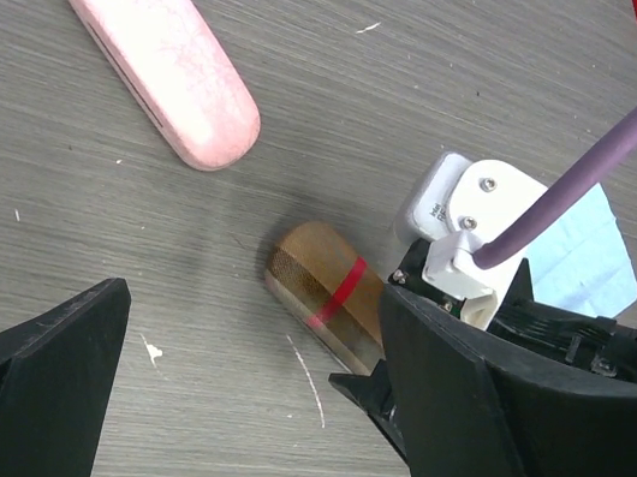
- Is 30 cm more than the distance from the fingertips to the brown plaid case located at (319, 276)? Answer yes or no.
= yes
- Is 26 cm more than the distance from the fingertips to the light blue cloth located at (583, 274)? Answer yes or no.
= no
